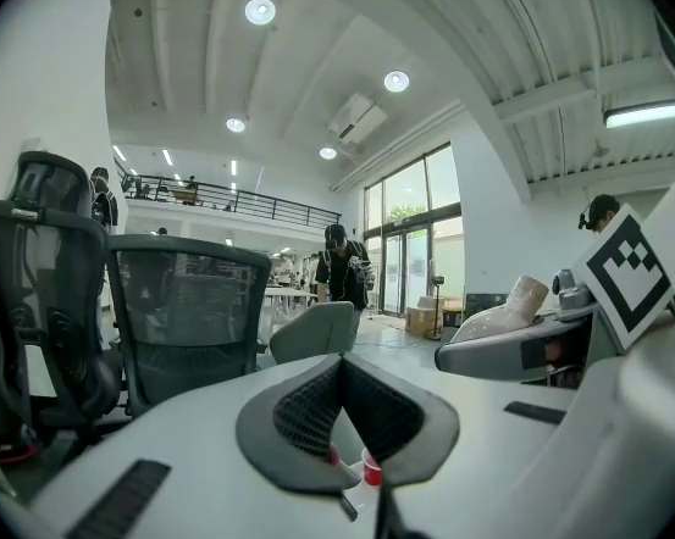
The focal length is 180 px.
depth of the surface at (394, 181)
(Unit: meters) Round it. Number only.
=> 4.7
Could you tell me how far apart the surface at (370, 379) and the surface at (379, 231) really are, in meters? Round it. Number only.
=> 5.2
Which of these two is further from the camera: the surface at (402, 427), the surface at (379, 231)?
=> surface at (379, 231)
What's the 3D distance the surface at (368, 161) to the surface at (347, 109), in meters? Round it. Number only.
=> 1.5
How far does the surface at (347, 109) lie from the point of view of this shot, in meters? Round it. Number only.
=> 3.2
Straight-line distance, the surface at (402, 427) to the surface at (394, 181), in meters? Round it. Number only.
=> 5.5
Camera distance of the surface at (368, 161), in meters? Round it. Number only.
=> 4.5
